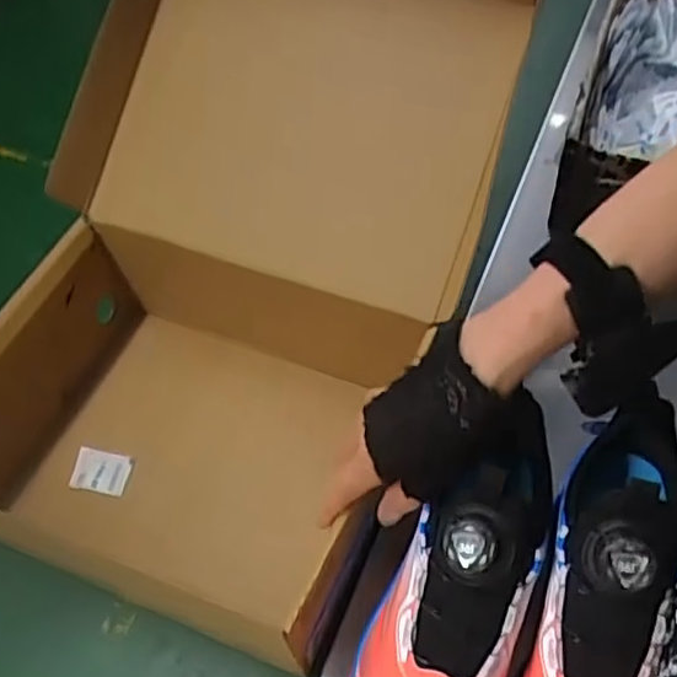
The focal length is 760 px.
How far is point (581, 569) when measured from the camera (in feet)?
1.327

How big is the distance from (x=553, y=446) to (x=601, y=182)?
0.728ft

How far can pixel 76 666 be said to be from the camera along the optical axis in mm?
519

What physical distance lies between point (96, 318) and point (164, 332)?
0.056 m

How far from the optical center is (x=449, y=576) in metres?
0.416

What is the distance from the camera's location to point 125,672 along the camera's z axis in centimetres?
51.8

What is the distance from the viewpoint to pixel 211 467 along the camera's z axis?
620mm

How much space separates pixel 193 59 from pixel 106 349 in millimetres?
251

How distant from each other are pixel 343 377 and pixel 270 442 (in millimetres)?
81

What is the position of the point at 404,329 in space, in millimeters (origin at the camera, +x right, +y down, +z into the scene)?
(48, -5, 548)

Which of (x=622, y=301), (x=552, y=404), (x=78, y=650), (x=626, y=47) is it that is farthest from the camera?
(x=626, y=47)

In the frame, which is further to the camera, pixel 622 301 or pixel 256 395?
pixel 256 395

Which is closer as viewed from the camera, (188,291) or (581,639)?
(581,639)

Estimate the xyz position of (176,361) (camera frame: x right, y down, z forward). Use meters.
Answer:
(-0.138, 0.021, 0.658)

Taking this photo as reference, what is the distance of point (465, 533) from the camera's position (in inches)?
15.76

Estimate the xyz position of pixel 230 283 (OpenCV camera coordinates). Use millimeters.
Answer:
(-82, -41, 589)

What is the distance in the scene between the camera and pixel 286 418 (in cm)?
63.7

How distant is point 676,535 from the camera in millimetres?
392

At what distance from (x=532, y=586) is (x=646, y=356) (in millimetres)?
142

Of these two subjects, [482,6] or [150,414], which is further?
[150,414]

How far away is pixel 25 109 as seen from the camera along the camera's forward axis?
46.62 inches

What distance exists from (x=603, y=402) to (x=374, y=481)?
0.140 meters

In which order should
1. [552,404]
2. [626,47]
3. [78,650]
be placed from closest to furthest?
1. [78,650]
2. [552,404]
3. [626,47]
